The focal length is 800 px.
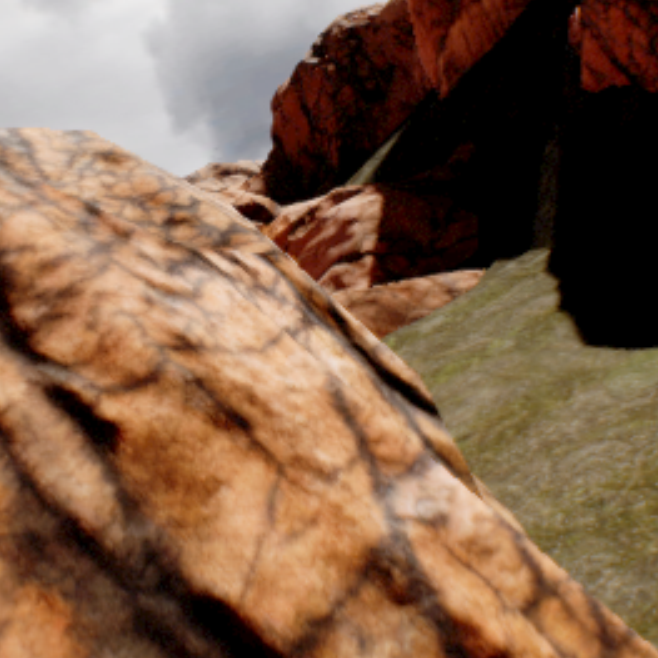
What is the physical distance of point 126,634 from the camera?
15.6 ft

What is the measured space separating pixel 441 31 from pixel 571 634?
32.2 m

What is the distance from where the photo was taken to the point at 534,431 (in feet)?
39.5

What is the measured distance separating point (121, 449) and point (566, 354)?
10.4m

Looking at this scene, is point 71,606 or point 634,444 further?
point 634,444

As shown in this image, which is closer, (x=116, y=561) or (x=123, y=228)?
(x=116, y=561)

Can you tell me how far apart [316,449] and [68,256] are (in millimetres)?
2460

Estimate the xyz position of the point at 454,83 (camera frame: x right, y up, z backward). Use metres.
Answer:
(5.24, 10.66, -34.30)

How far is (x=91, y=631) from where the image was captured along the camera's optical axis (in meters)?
4.66

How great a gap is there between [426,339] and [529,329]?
104 inches

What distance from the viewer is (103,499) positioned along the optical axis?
5.13 m

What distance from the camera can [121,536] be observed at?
5.06m

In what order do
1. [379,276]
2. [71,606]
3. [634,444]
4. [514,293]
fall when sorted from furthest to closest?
[379,276]
[514,293]
[634,444]
[71,606]

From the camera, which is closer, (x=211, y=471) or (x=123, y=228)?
(x=211, y=471)

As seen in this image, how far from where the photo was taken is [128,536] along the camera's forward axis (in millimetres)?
5085

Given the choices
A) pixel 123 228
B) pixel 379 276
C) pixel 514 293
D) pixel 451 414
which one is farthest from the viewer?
pixel 379 276

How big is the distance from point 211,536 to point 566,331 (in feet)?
36.6

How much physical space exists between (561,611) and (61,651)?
376 centimetres

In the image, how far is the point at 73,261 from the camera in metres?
6.24

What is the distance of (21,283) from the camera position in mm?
5902

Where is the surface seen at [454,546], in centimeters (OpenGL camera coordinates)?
(87, -156, -658)

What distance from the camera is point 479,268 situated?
21.9 m

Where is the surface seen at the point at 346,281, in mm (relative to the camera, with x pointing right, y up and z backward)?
(402, 1585, -24830)
